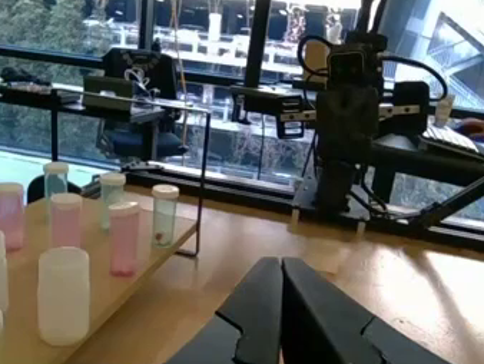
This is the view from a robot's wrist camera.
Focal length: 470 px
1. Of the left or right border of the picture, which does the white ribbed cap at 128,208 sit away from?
right
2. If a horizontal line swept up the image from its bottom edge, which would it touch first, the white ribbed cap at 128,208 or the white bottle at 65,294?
the white bottle
